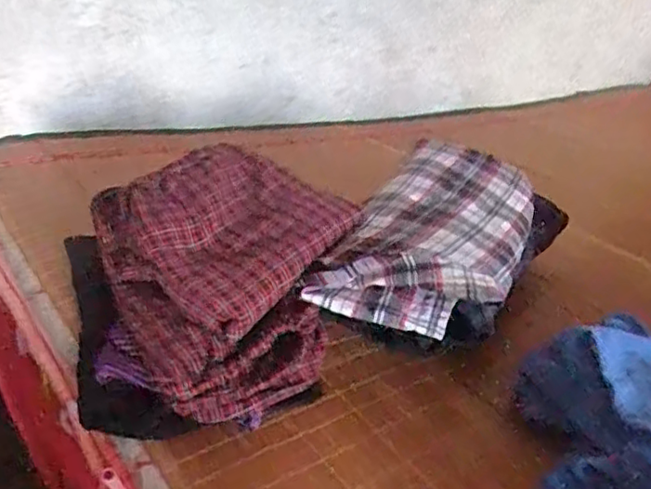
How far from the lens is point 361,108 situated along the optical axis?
153.0 cm

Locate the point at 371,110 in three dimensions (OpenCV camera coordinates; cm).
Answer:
(11.2, -32.5, 155.6)

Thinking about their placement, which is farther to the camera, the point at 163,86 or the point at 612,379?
the point at 163,86

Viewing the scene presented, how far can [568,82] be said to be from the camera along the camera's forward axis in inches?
73.17

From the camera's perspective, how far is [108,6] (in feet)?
3.990

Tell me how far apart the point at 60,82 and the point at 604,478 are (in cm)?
116.1

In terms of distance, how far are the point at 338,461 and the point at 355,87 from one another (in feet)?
3.621

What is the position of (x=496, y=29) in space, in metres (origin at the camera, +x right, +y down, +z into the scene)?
(0.419, -0.527, 1.575)

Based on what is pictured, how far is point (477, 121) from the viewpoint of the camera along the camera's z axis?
173.7cm

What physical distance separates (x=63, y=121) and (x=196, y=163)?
2.601 ft

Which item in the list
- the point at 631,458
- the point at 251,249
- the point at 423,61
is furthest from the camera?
the point at 423,61

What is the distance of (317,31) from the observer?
1.326m

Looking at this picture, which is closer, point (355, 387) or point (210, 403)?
point (210, 403)

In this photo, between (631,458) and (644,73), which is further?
(644,73)

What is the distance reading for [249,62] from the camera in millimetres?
1346

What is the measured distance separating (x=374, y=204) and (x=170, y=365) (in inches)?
9.68

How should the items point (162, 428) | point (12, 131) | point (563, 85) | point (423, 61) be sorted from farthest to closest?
point (563, 85)
point (423, 61)
point (12, 131)
point (162, 428)

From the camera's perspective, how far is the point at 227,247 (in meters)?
0.558

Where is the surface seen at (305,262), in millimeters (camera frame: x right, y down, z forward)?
(-18, 16, 556)

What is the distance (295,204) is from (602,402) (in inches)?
12.20

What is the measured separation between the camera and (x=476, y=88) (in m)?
1.701

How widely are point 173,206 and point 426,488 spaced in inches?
12.65

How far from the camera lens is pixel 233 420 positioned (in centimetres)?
49.5
